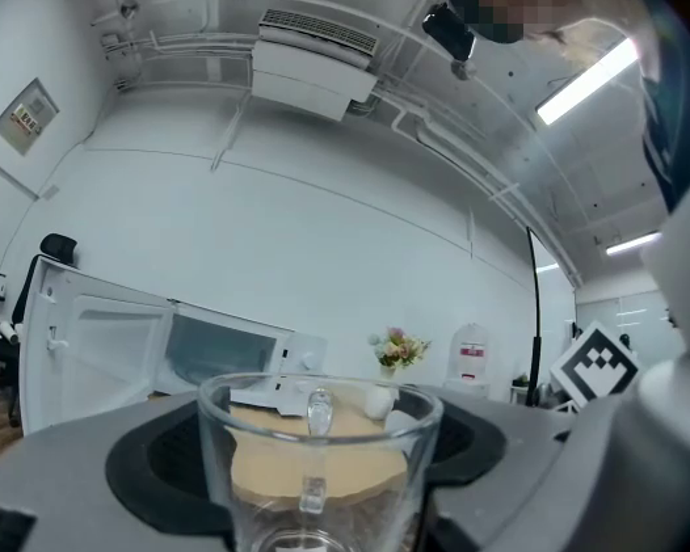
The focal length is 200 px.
Straight-line distance, the surface at (365, 239) to the white microwave near (243, 348) (m)? Roughly is fine. Just the number.
1.3
What's the range from the camera to the surface at (353, 328) (m)? Roughly is fine. Just the number.
1.4
How far is the white microwave near (243, 348) from me, looking through this camera (m)? Roughly is fine. Just the number.
0.6
